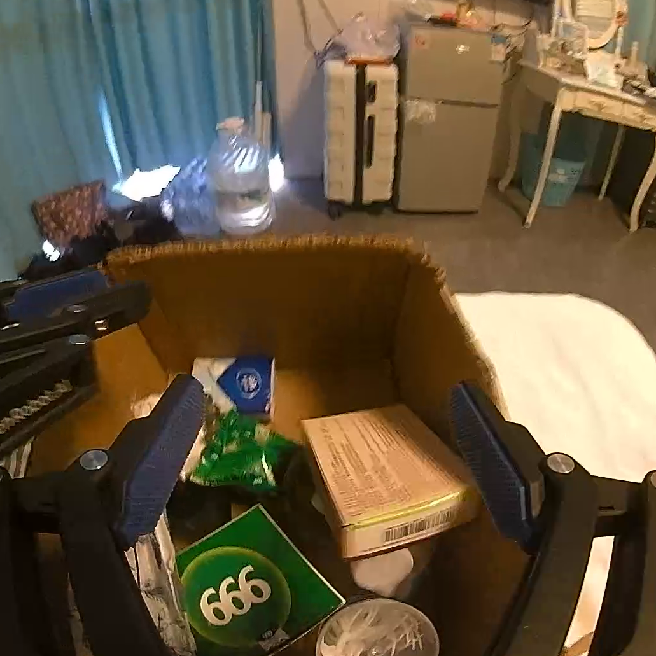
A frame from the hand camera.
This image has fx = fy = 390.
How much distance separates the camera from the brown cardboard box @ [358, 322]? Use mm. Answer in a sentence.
Its depth is about 298 millimeters.

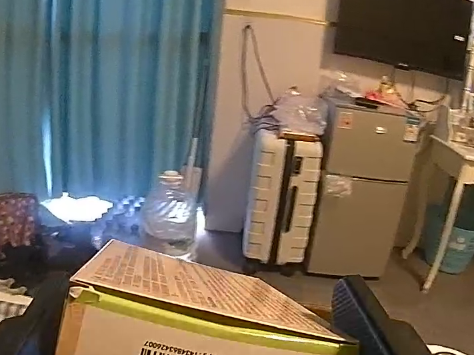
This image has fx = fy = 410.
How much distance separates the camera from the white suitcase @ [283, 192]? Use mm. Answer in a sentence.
Its depth is about 1723 millimeters.

